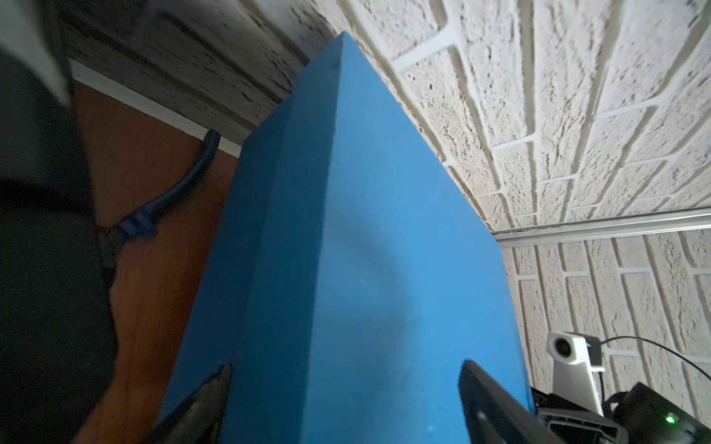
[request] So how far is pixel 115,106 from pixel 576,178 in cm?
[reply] I get 55.2 cm.
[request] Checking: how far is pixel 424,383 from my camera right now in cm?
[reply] About 11.9 cm from the camera.
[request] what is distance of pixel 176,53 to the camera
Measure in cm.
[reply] Its depth is about 17.2 cm.
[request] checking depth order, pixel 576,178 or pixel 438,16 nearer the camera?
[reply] It's pixel 438,16.
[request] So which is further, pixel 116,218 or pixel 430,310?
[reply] Pixel 116,218 is the farther one.
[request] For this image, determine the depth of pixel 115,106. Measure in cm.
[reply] Looks like 18.6 cm.
